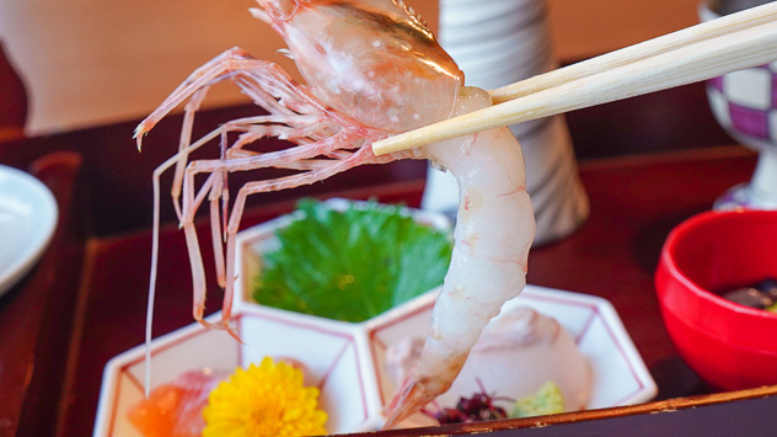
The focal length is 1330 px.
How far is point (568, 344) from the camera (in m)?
0.369
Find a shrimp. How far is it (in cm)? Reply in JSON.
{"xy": [337, 137], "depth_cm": 30.4}
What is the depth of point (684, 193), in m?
0.457
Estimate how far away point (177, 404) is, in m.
0.361
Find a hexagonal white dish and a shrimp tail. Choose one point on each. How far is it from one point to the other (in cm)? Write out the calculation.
Hexagonal white dish: at (358, 348), depth ≈ 37.0 cm
Shrimp tail: at (473, 256), depth ≈ 30.5 cm
Gap across the image ≈ 4.0 cm
Depth gap = 37.0 - 30.5 = 6.5 cm
Total distance = sqrt(gap across the image^2 + depth gap^2) = sqrt(4.0^2 + 6.5^2) = 7.6 cm
